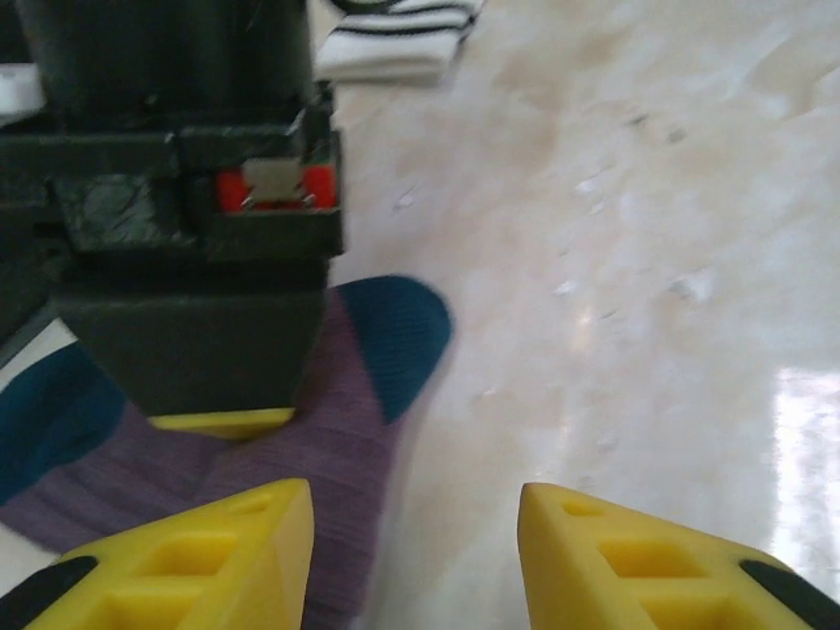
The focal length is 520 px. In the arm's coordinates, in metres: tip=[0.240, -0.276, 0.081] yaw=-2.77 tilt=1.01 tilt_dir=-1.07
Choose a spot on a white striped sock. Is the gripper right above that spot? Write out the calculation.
White striped sock: at (394, 33)
Going straight down, the gripper lands at: (460, 553)
Error right in the image ≈ -0.022 m
Error up in the image ≈ 0.245 m
Image right, in the arm's axes = (cos(yaw), sin(yaw)) = (cos(-2.77), sin(-2.77)) = (-0.932, -0.363)
Image up, in the arm's axes = (-sin(yaw), cos(yaw)) = (0.363, -0.932)
Move = error right × image right + error up × image up = -0.022 × (-0.932, -0.363) + 0.245 × (0.363, -0.932) = (0.109, -0.220) m
Target = tip + move = (0.240, -0.276) + (0.109, -0.220) = (0.349, -0.496) m
Distance to move = √(0.109² + (-0.220)²) = 0.246 m
Lined up (within 0.02 m)? 0.246 ≥ 0.02, so no
